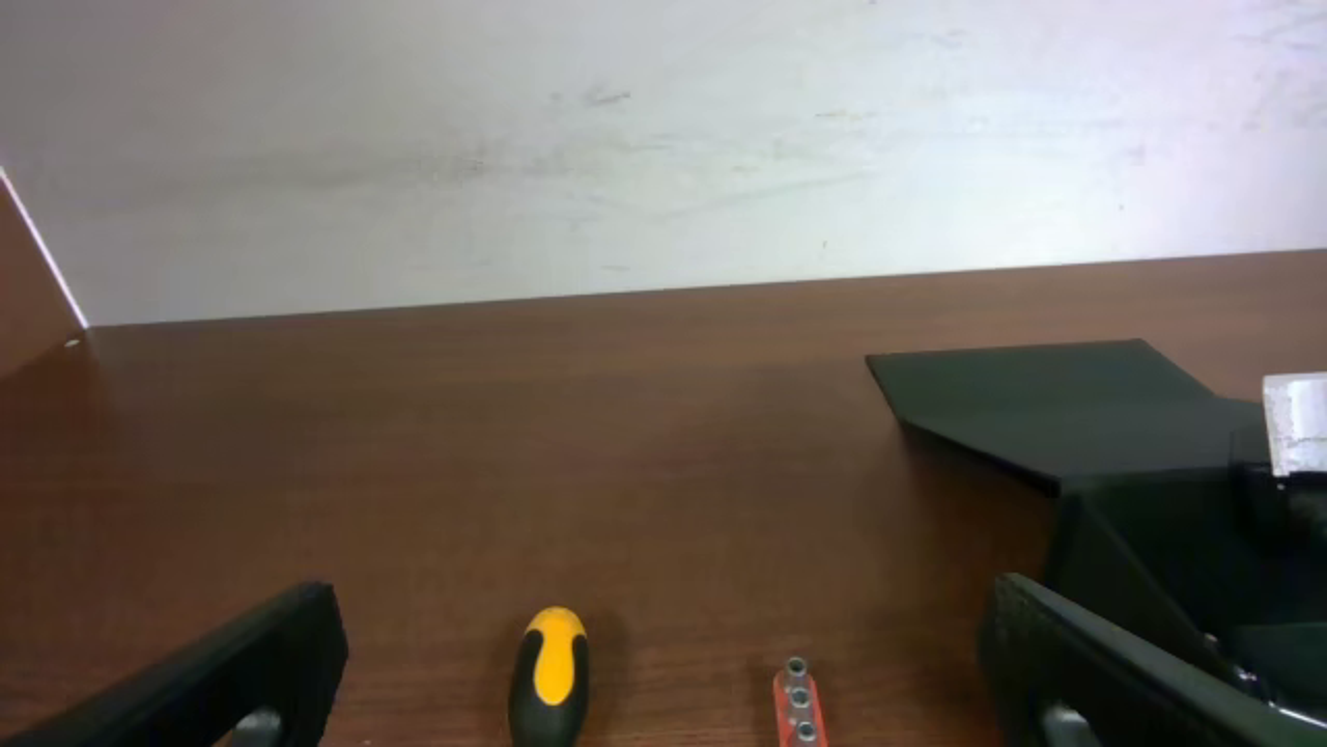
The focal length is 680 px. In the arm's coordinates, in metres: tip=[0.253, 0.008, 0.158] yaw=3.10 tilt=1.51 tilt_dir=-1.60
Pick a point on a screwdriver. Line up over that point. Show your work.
Screwdriver: pixel (550, 681)
Going straight down, the gripper lands: below the picture
Offset right in the picture ≈ -0.050 m
Offset up in the picture ≈ 0.091 m
Picture right, in the arm's axes = (cos(yaw), sin(yaw)) = (cos(3.10), sin(3.10)) = (-0.999, 0.042)
Picture up, in the arm's axes = (-sin(yaw), cos(yaw)) = (-0.042, -0.999)
Move = offset right × picture right + offset up × picture up = -0.050 × (-0.999, 0.042) + 0.091 × (-0.042, -0.999) = (0.046, -0.093) m
Goal = tip + move = (0.253, 0.008) + (0.046, -0.093) = (0.299, -0.085) m
Distance to move = √(0.046² + (-0.093)²) = 0.104 m
Lined up before moving (within 0.02 m)? 0.104 ≥ 0.02, so no
